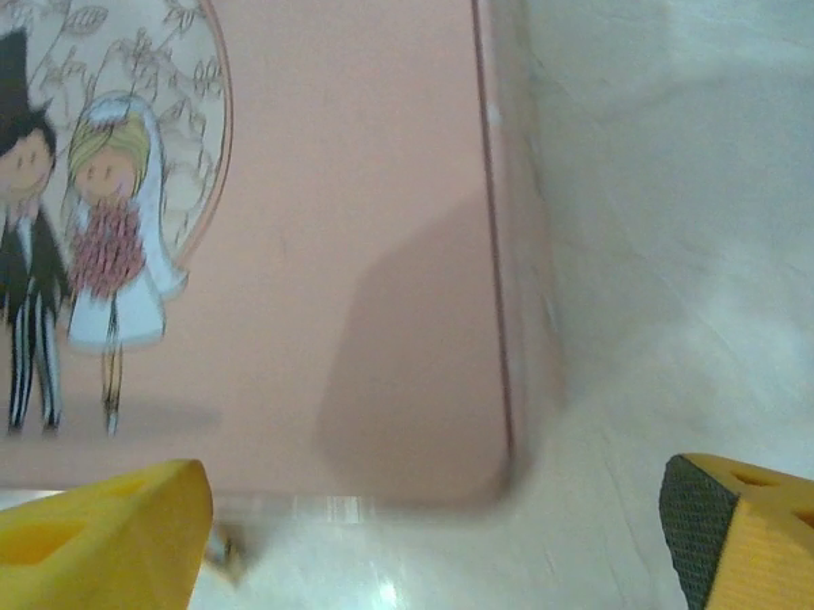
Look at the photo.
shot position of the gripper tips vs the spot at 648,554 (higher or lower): higher
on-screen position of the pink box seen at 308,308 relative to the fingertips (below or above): above
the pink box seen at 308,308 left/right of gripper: left
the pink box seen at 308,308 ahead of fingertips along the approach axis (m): 0.04
